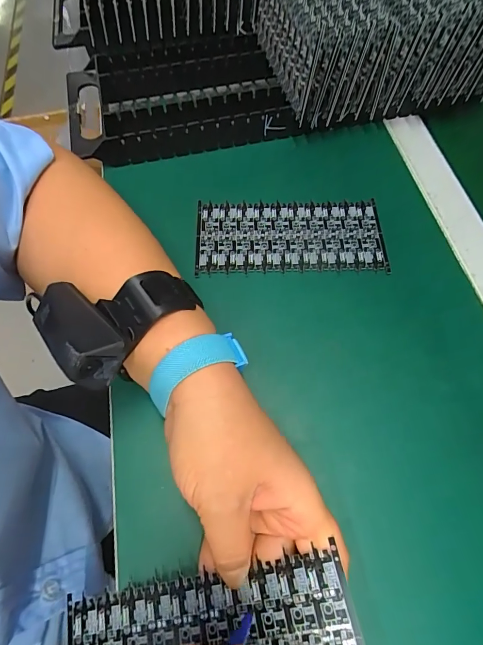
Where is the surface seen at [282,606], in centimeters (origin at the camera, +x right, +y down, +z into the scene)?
(2.1, 14.5, 18.9)

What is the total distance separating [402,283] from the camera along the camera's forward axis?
31.7cm

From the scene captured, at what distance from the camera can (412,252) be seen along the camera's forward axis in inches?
13.23

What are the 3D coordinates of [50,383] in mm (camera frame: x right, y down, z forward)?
(-268, 86, 519)

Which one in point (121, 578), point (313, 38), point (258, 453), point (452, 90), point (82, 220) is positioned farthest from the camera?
point (452, 90)

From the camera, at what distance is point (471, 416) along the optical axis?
0.266 m

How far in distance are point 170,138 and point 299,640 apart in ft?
1.288

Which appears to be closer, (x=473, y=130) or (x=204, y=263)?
(x=204, y=263)

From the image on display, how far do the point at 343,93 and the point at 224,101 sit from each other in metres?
0.116

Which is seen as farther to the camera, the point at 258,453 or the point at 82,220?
the point at 82,220

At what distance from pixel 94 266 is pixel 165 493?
16.5cm

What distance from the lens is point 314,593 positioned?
0.614 ft

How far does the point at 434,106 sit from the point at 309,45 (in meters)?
0.163

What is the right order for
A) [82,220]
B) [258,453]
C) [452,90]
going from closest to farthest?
[258,453] < [82,220] < [452,90]

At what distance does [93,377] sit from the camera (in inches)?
7.51

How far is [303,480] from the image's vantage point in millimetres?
191

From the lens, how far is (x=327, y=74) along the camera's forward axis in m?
0.330

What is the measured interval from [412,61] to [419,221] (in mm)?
144

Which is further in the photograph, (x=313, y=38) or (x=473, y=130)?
(x=473, y=130)

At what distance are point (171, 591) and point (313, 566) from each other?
0.082 m

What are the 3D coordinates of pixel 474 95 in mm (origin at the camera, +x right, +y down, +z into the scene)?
(245, -238, 389)

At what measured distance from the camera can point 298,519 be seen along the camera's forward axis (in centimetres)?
19.0

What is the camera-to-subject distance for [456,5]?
1.012ft
